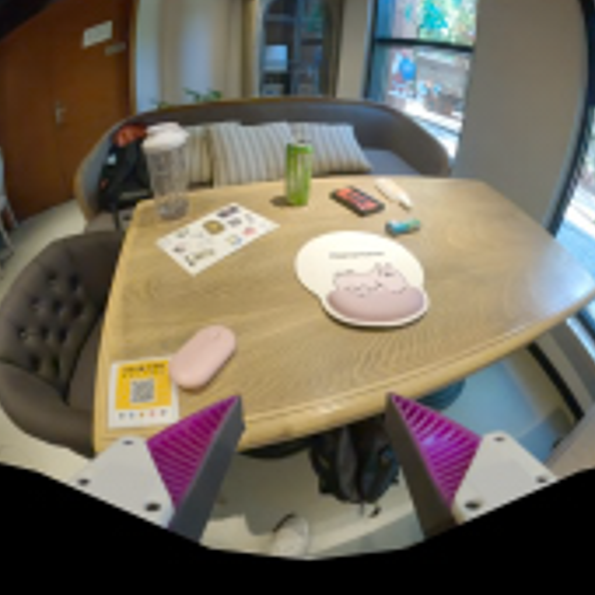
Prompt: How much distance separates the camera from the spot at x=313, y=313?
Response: ~0.451 m

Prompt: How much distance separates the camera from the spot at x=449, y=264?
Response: ~0.550 m

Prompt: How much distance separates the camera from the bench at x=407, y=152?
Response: ~1.531 m

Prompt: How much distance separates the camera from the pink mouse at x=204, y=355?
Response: ~0.368 m

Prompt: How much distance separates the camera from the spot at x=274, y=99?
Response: ~1.471 m

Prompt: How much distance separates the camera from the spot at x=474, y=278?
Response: ~0.523 m

